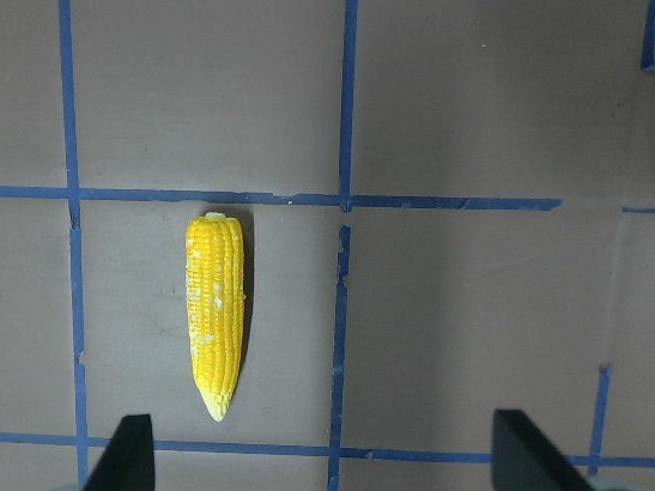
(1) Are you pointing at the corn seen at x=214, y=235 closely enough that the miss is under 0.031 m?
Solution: no
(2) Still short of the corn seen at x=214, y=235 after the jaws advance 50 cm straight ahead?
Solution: no
